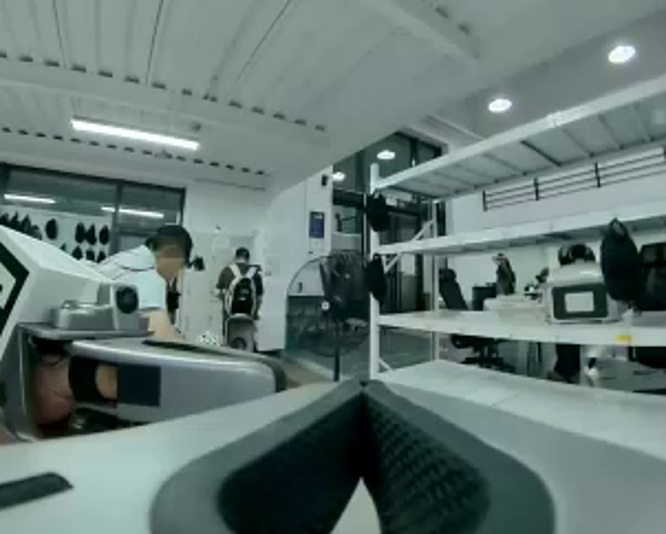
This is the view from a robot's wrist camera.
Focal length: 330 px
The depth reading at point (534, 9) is 151 cm.
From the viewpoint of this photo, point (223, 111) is 298 cm away.
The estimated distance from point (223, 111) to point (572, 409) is 352 cm.
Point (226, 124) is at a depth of 303 cm.
